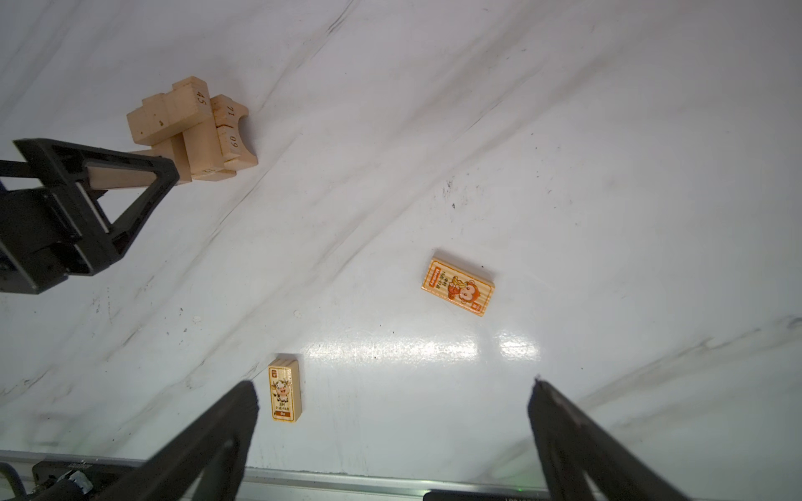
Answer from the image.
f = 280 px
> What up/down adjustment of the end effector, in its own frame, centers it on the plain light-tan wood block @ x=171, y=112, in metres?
0.070 up
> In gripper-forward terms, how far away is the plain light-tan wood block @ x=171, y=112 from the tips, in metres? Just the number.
0.193
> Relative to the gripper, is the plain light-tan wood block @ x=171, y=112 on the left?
Yes
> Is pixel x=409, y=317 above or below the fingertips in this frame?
Above
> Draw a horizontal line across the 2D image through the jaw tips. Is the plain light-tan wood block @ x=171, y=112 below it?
No
